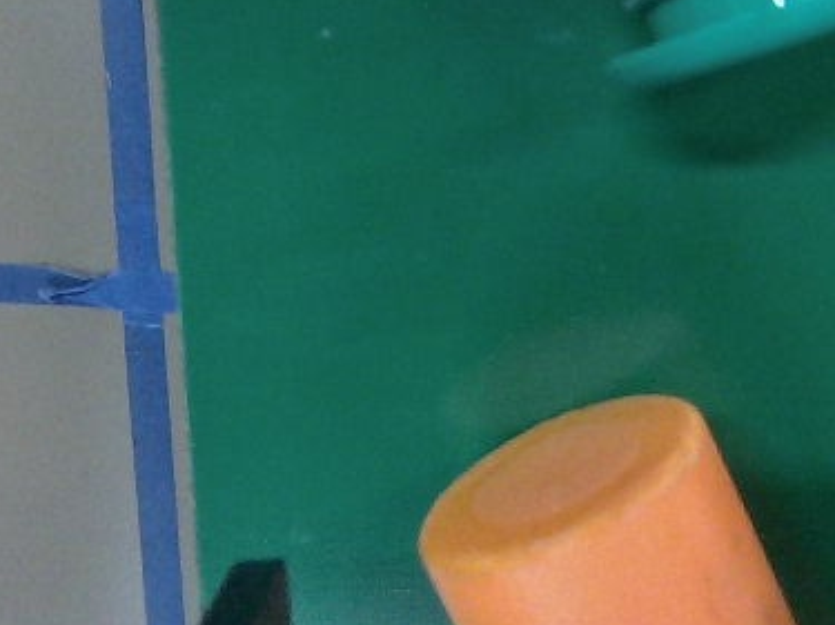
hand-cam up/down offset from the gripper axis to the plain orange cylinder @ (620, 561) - 1.6 centimetres up
